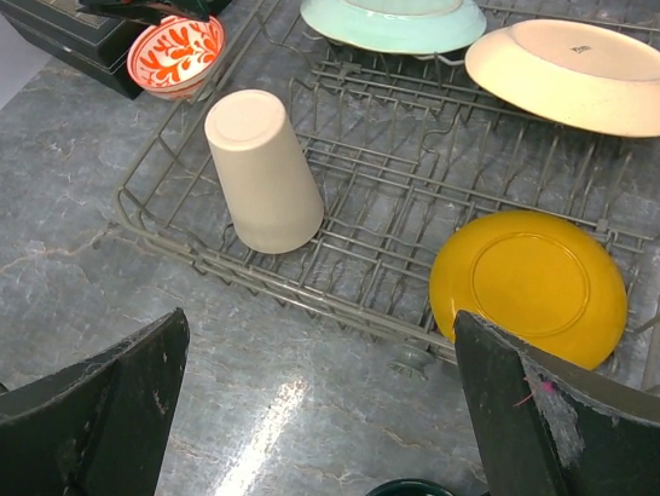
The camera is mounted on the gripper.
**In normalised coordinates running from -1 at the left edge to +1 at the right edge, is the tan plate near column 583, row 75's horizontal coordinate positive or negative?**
positive

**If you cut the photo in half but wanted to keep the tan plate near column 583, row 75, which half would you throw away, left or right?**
left

